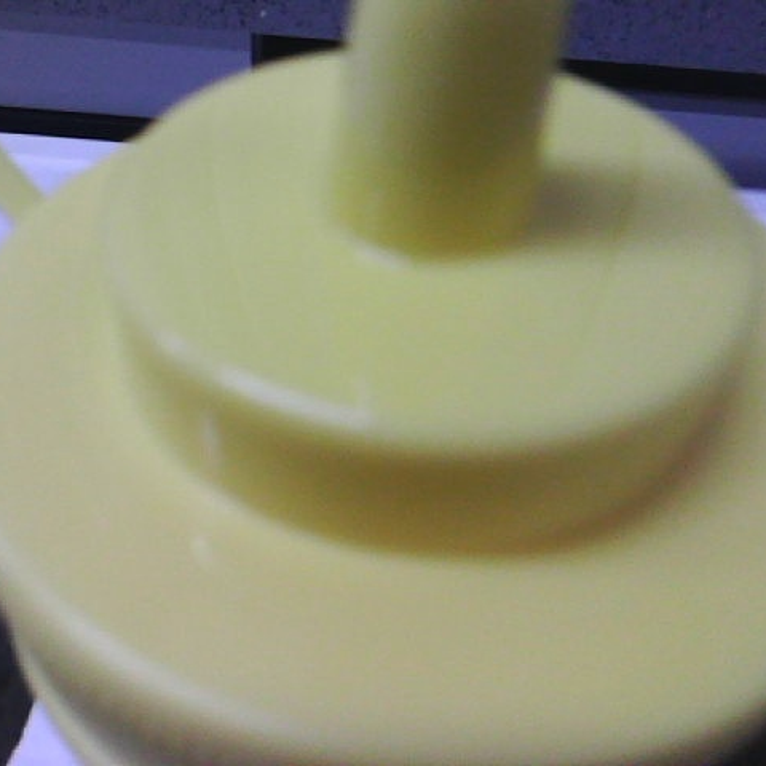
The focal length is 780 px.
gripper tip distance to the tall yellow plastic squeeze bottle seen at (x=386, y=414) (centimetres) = 9
